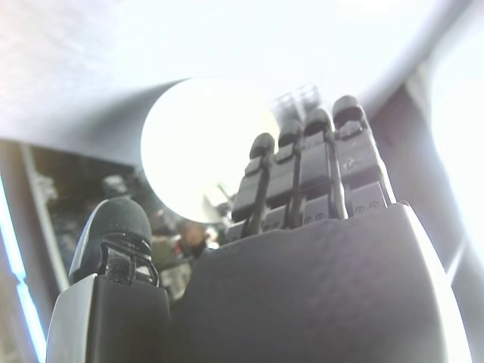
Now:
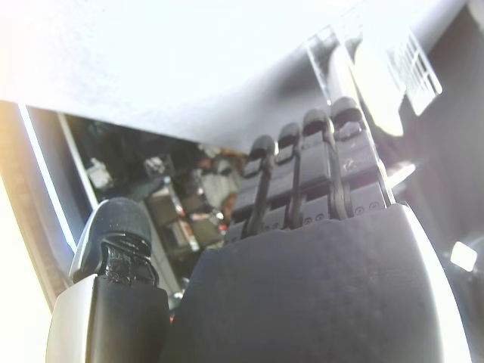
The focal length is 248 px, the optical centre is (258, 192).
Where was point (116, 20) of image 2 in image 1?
[103, 78]
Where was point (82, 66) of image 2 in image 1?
[62, 108]
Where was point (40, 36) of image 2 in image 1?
[29, 85]
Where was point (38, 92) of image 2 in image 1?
[14, 126]
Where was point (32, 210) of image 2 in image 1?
out of view
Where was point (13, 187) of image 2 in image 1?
out of view
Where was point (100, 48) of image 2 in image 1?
[84, 96]
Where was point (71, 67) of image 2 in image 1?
[52, 109]
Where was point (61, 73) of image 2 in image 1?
[41, 113]
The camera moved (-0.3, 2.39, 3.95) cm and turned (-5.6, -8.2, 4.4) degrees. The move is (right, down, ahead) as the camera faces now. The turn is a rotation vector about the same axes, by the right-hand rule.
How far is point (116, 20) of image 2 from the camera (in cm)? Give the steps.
In image 1: (103, 78)
Lens distortion: small
Corrected for the turn = (103, 78) rotated by (5.6, 8.2, -4.4) degrees = (134, 68)
Disparity in y = 68 − 20 = 48 px
Pixels from centre = 68 − 192 = -124 px
Depth = (focal length × move down − pixels from centre × move ahead) ÷ disparity = (248 × 2.39 − (-124) × 3.95) ÷ 48 = (592.72 − (-489.8)) ÷ 48 = 1082.52 ÷ 48 = 22.6 cm
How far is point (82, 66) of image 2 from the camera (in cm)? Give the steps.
In image 1: (62, 108)
Lens distortion: small
Corrected for the turn = (62, 108) rotated by (5.6, 8.2, -4.4) degrees = (103, 103)
Disparity in y = 103 − 66 = 37 px
Pixels from centre = 103 − 192 = -89 px
Depth = (focal length × move down − pixels from centre × move ahead) ÷ disparity = (248 × 2.39 − (-89) × 3.95) ÷ 37 = (592.72 − (-351.55)) ÷ 37 = 944.27 ÷ 37 = 25.5 cm
